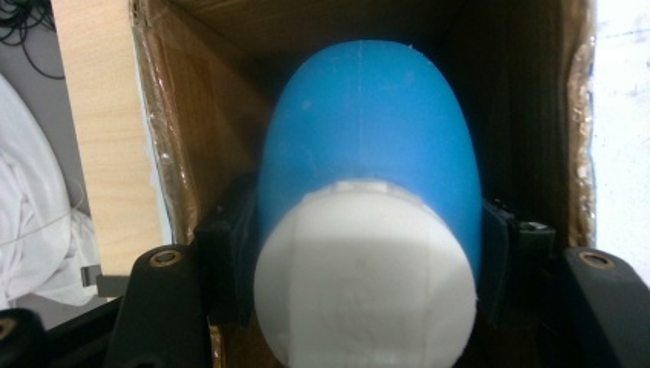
How far does the surface at 564,23 sit from the box at 198,115 (cm)? Number only.
9.4
the surface at 97,54 further than 10 centimeters from cam
Answer yes or no.
Yes
i need the depth for the box at 198,115
Measure in cm. Number only.
9.9
